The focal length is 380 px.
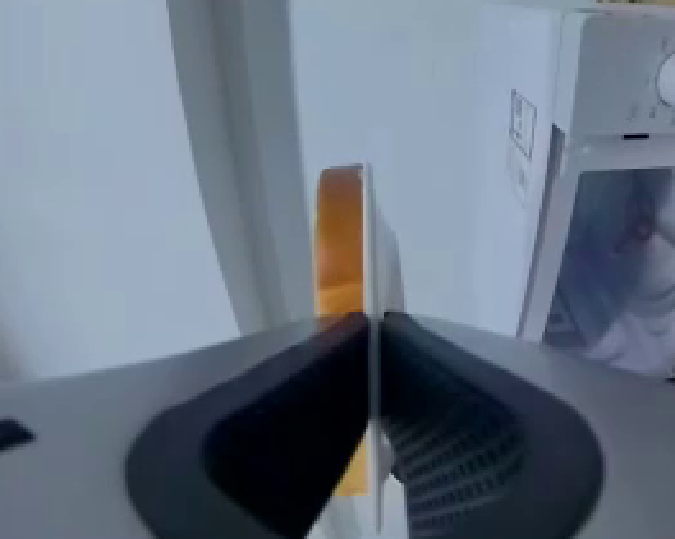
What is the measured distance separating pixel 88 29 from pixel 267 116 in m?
0.402

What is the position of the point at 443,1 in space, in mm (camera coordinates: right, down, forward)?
(186, -459, 545)

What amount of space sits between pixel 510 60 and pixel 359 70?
0.424m

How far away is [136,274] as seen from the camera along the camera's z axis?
0.963 metres

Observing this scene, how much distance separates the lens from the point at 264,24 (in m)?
0.646

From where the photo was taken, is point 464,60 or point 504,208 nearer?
point 504,208

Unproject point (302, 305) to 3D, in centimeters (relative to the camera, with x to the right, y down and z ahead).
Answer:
(-9.7, 10.2, 114.7)

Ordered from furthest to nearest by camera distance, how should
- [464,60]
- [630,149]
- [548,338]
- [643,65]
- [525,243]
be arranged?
[464,60], [548,338], [525,243], [630,149], [643,65]

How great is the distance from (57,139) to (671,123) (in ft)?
3.424

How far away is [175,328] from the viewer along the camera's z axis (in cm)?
106.8

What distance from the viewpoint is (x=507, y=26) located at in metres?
0.302

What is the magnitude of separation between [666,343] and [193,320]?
98.1cm

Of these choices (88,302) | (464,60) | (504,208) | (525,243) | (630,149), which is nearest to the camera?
(630,149)

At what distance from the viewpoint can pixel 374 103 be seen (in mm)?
708

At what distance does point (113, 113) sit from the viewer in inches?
26.42

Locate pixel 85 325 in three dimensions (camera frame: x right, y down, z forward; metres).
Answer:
(-0.794, 0.222, 1.198)

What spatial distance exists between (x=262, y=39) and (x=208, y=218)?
1.260 feet

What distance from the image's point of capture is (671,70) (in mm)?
170

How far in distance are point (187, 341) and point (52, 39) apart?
811 millimetres

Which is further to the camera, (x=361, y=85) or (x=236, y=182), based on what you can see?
(x=236, y=182)

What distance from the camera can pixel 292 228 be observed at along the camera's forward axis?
97.1 cm

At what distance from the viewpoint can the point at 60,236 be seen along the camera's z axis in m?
0.955

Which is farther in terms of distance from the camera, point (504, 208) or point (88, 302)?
point (88, 302)
